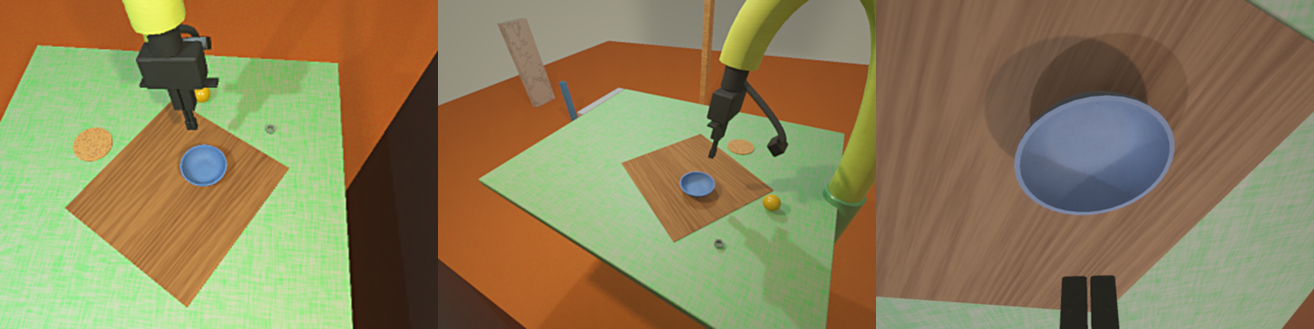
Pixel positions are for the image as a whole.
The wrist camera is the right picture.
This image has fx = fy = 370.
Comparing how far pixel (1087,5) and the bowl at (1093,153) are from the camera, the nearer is pixel (1087,5).
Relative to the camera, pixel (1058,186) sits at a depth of 25cm.
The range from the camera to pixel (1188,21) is 20cm.
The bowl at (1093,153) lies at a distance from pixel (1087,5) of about 10cm.
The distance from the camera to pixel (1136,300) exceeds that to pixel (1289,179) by 11cm.
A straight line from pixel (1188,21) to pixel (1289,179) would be 19cm long.
